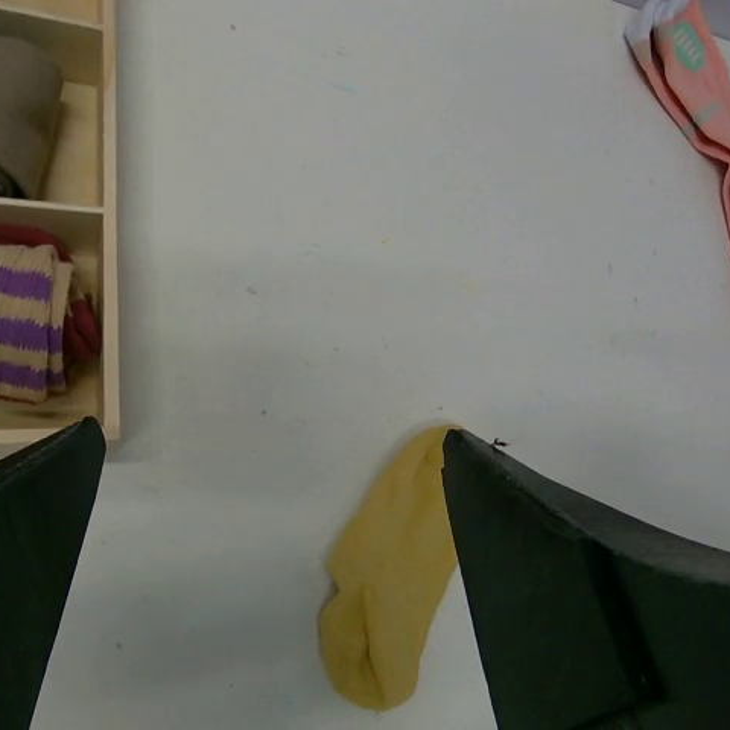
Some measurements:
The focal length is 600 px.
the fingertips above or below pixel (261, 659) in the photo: Above.
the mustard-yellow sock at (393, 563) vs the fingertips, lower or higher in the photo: Lower.
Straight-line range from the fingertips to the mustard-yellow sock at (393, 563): 0.222 m.
